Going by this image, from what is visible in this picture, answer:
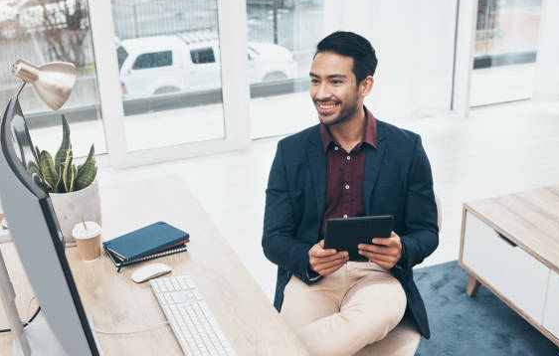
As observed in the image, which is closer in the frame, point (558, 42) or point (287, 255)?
point (287, 255)

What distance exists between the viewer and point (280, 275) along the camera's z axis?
73.1 inches

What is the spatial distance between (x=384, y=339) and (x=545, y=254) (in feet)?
2.60

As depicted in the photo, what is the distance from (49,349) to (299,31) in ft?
12.0

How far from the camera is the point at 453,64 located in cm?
510

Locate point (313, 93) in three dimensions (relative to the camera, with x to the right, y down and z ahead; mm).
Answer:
(100, -245, 1761)

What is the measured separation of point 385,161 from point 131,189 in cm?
91

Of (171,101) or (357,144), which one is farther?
(171,101)

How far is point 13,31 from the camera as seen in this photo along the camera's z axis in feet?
12.2

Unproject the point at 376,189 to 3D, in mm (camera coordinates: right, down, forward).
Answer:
(284, 34, 1770)

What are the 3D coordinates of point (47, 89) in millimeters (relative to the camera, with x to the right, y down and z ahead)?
(-622, -238, 1610)

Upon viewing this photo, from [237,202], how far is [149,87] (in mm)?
1159

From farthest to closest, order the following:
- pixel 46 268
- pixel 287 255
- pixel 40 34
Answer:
pixel 40 34 > pixel 287 255 > pixel 46 268

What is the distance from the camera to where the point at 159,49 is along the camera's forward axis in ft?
13.4

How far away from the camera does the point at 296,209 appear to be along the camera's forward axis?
1.84m

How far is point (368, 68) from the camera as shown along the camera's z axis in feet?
5.83

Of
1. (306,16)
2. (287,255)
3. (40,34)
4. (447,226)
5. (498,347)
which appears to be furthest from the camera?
(306,16)

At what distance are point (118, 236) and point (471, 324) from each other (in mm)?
1445

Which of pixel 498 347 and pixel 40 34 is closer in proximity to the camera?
pixel 498 347

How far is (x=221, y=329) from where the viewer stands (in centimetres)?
134

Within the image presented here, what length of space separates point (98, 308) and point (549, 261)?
149 centimetres

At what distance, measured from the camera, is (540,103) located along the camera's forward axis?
213 inches

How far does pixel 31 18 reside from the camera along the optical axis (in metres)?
3.74
